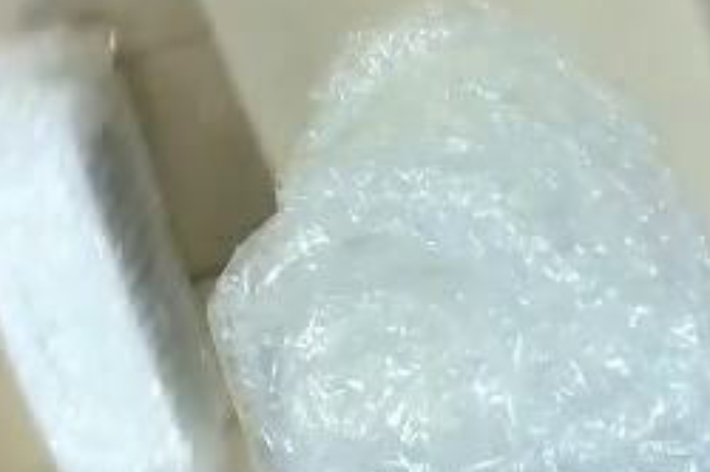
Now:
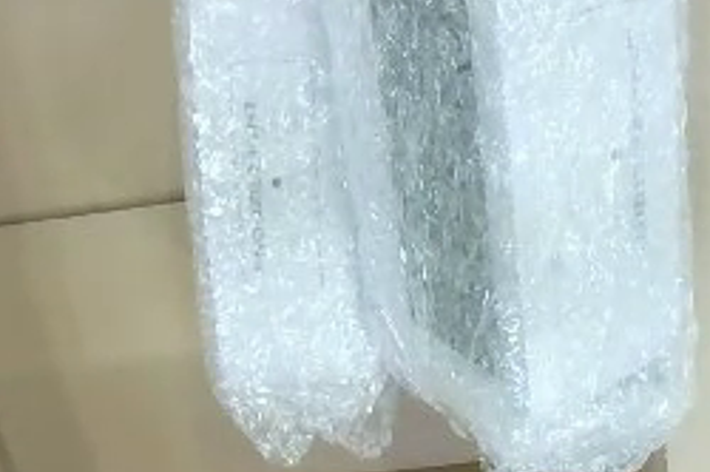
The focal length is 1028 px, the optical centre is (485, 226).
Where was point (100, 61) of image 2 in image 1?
out of view
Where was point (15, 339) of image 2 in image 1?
out of view
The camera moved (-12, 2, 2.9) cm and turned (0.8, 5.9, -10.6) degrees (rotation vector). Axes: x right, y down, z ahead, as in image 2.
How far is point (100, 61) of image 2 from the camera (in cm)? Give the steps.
Match in image 1: out of view, so can't triangulate
Estimated depth ~ 33.2 cm
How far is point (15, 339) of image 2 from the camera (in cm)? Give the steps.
Match in image 1: out of view, so can't triangulate
Estimated depth ~ 36.8 cm
